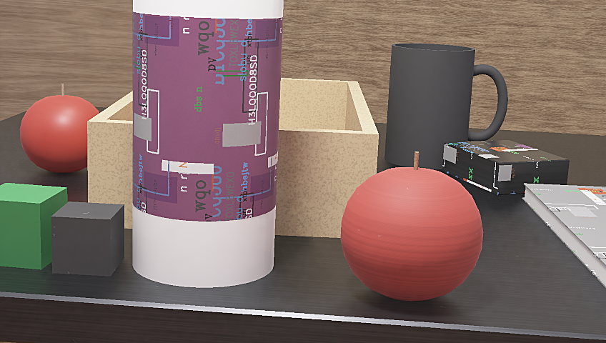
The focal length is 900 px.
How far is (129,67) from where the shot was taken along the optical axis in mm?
2262

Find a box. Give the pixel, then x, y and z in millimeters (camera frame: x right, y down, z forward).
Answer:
(503, 166), at (172, -5, 772)

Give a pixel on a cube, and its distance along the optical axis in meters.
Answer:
(88, 239), 0.531 meters

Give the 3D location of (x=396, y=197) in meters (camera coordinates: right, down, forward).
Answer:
(0.051, 0.014, 0.488)

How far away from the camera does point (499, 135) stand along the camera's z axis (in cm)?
107.3

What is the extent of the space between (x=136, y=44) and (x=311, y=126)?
407 mm

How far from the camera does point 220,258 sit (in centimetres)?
52.2

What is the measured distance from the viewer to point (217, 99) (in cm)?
50.1

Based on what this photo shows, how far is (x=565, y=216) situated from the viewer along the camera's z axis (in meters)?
0.664

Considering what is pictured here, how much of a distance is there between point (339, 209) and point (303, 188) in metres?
0.029

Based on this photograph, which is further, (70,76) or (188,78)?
(70,76)

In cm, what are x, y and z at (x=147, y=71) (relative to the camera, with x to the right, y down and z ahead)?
(-8.8, -5.6, 50.8)

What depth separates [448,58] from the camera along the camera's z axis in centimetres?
84.7

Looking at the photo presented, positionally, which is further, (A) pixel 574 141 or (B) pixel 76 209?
(A) pixel 574 141

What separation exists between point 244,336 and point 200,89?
138 mm

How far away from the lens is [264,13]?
1.658 feet

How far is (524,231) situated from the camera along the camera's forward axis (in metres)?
0.671

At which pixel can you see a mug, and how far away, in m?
(434, 101), 0.855 m

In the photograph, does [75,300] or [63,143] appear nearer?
[75,300]

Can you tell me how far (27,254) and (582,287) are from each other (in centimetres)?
33.8
